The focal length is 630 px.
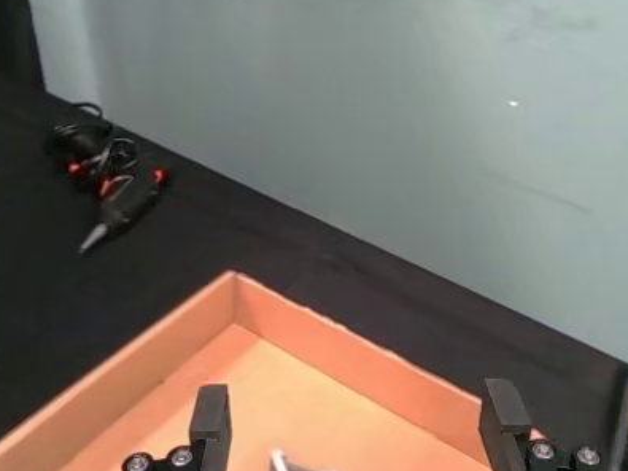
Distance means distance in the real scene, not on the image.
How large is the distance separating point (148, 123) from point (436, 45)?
0.559 metres

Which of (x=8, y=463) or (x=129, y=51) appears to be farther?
(x=129, y=51)

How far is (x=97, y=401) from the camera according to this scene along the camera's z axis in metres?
0.326

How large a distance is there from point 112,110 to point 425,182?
2.016 feet

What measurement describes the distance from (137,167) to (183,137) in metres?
0.521

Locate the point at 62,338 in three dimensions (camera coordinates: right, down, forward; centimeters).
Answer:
(-15.5, 6.3, 39.1)

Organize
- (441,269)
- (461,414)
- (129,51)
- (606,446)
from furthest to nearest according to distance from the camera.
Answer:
(129,51)
(441,269)
(606,446)
(461,414)

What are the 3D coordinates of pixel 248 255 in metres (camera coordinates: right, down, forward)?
(-0.049, 0.014, 0.472)

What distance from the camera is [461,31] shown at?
0.651m

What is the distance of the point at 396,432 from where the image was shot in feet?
1.171

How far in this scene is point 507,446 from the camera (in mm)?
147

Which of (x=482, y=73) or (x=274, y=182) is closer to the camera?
(x=482, y=73)

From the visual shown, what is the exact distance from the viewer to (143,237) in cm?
47.9

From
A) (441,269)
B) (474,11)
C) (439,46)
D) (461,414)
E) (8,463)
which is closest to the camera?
(8,463)

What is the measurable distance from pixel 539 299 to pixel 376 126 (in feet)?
0.937

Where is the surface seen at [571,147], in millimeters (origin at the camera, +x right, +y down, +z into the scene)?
(266, -91, 641)

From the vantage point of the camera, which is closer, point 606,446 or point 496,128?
point 606,446

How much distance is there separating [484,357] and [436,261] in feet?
1.347

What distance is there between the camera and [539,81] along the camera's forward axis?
62.9cm

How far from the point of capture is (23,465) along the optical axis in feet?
0.967

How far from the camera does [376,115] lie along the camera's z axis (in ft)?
2.515

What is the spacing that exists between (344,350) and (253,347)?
63mm

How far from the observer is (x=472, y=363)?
406 mm
